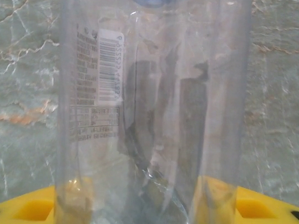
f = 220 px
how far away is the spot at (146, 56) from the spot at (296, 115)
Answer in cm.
9.7
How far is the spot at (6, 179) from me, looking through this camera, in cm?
12.9
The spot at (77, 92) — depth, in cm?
12.4
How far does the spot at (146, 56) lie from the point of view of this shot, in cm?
12.4
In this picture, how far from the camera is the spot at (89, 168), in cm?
12.2
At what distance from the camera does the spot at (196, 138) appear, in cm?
12.8
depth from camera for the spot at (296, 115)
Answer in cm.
13.2
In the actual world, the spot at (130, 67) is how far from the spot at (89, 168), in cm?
6.2
